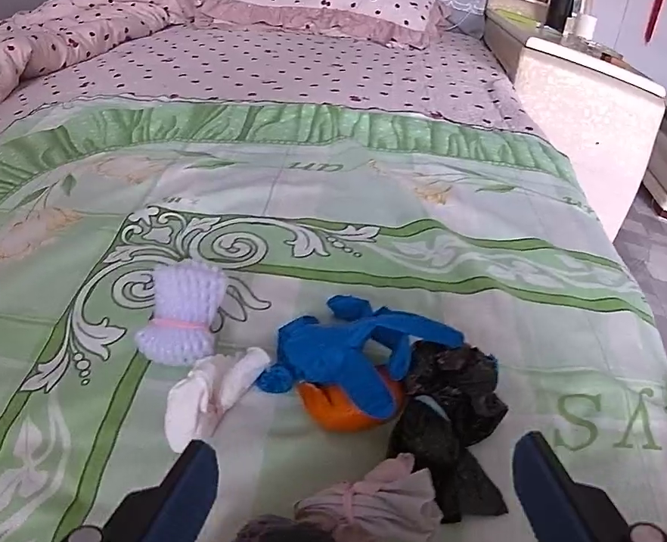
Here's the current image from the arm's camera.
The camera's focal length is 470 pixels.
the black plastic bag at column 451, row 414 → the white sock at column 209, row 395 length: 150 mm
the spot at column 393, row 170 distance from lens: 582 mm
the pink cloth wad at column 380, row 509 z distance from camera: 200 mm
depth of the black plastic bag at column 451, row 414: 276 mm
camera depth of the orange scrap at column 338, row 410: 277 mm
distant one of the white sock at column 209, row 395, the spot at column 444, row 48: the spot at column 444, row 48
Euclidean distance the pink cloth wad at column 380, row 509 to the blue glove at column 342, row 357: 99 mm
